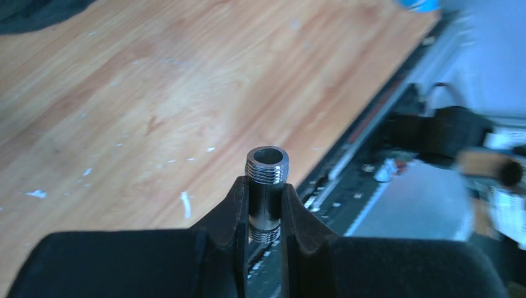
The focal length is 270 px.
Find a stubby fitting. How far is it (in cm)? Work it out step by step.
Pixel: (267, 158)
Edges: (267, 146), (267, 243)
Span in pixels = 243 - 146 = 97 px
Physical span: about 4.7 cm
Distance = focal length * physical span / span in pixels = 270 * 4.7 / 97 = 13.1 cm
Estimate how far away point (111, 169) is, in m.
0.267
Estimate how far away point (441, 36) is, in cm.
52.6
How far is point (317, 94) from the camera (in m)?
0.385
